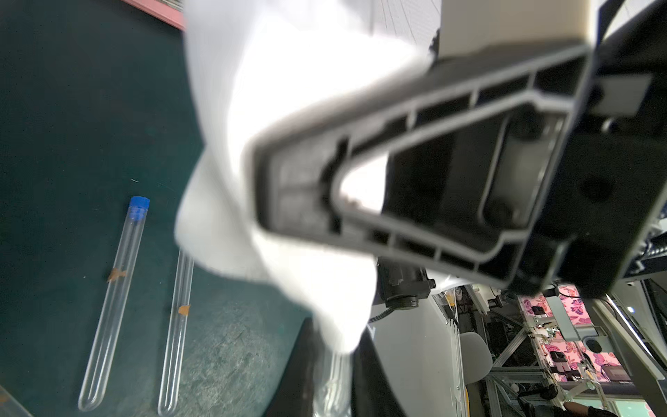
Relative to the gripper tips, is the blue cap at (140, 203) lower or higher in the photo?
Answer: higher
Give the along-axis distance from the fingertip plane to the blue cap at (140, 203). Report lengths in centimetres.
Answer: 14.3 centimetres
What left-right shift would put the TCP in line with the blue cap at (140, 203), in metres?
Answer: left by 0.188 metres
